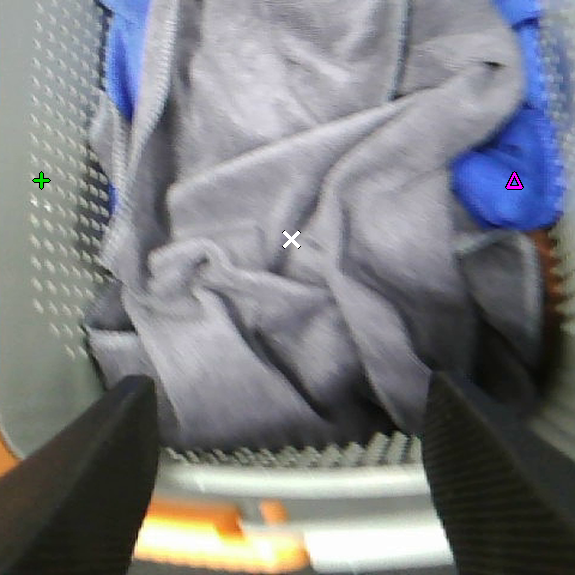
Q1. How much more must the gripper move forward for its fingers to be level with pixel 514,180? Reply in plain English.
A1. In the gripper's forward direction, the gap from the tips to pixel 514,180 measures 17.2 cm.

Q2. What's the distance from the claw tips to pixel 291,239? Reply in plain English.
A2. The gap between the jaw tips and pixel 291,239 is about 18.4 cm.

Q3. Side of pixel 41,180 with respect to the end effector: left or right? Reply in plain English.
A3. The lateral correction needed for pixel 41,180 is to the left.

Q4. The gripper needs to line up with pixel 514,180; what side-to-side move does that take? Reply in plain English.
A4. The left/right displacement of pixel 514,180 relative to the tool tip is 10.9 cm to the right.

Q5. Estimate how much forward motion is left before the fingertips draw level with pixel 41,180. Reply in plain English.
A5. The forward distance from the fingertips along the approach axis to pixel 41,180 is 18.3 cm.

